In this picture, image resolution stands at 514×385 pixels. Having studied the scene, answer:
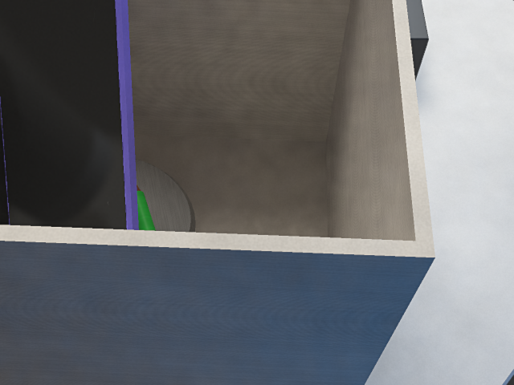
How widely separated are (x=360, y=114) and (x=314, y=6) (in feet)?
0.296

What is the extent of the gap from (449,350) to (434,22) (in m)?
0.273

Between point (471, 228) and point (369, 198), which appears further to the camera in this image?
point (471, 228)

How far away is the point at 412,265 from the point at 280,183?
267 millimetres

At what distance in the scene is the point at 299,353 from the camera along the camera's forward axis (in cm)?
25.6

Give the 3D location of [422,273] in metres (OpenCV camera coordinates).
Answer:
(0.048, 0.023, 0.189)

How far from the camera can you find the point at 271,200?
441 millimetres

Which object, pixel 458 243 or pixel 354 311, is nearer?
pixel 354 311

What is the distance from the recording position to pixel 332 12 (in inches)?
14.30

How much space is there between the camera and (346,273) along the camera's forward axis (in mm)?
191

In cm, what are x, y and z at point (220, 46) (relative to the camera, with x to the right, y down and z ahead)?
(-2.2, -8.7, 38.9)

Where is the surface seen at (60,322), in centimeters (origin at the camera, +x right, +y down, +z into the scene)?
(-7.0, 4.7, 23.6)

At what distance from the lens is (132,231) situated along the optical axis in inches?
7.21

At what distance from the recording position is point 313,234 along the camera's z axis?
0.428 m

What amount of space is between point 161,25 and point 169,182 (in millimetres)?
92

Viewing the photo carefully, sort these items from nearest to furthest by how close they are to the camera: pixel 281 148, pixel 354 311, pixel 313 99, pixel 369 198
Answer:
pixel 354 311 → pixel 369 198 → pixel 313 99 → pixel 281 148

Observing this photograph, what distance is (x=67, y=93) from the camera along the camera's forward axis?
29.0 centimetres

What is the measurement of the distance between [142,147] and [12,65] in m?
0.169

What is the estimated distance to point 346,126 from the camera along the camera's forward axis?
350 mm

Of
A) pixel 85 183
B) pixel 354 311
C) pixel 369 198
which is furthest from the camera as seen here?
pixel 85 183

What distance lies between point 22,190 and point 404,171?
18.7 centimetres

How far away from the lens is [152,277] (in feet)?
0.651

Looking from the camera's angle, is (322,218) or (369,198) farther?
(322,218)
